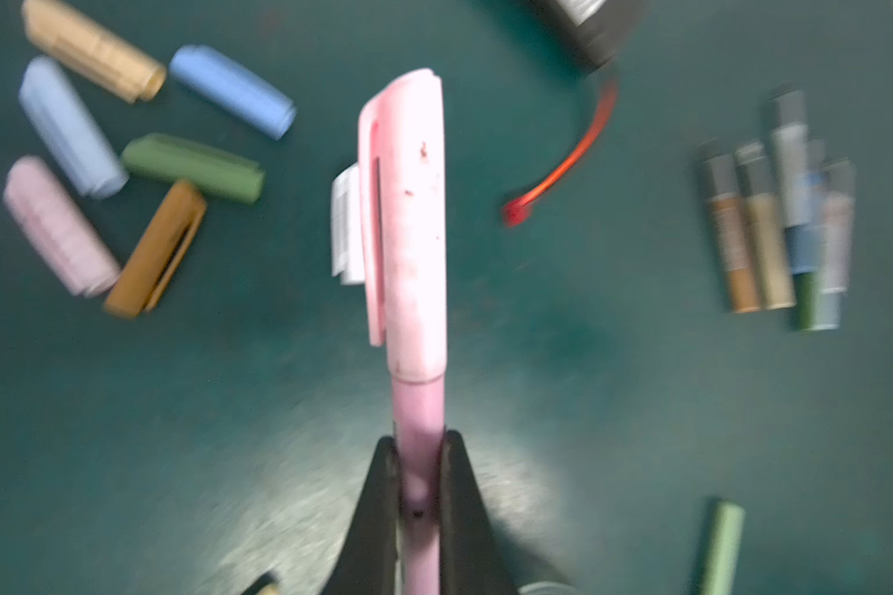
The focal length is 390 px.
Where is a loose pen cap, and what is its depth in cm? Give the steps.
Pixel: (64, 126)
Edges: (45, 144), (91, 115)
Span in pixels = √((91 - 45)² + (144 - 115)²) = 54 px
Actual span ≈ 2.4 cm
Distance = focal length · actual span / span in pixels = 390 · 2.4 / 54 = 17.3 cm
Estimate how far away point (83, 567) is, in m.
0.16
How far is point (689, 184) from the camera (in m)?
0.30
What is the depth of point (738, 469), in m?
0.27
